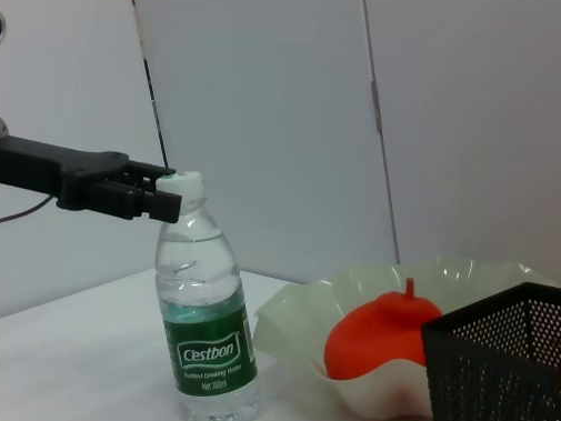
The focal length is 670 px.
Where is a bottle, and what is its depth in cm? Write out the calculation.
Location: (199, 287)
Edges: (161, 309), (242, 294)
Size in pixels = sqrt((242 - 161)^2 + (309 - 294)^2) = 82 px
True size ≈ 5.7 cm
Distance from the camera = focal length * true size / size in pixels = 670 * 5.7 / 82 = 46.6 cm
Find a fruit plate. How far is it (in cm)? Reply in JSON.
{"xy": [298, 320], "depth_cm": 54.3}
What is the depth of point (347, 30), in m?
0.61
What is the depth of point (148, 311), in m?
0.76
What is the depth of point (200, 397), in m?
0.46
